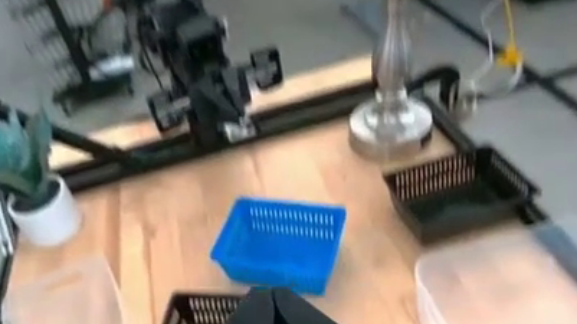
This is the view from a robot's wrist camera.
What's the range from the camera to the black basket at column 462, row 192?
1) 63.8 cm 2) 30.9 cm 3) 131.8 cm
1
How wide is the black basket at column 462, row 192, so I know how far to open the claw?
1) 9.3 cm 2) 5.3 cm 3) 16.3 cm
3
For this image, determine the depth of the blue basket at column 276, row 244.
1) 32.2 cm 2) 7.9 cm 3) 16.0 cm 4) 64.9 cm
4
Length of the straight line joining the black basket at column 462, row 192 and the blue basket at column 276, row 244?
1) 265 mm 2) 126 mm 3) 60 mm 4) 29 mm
1
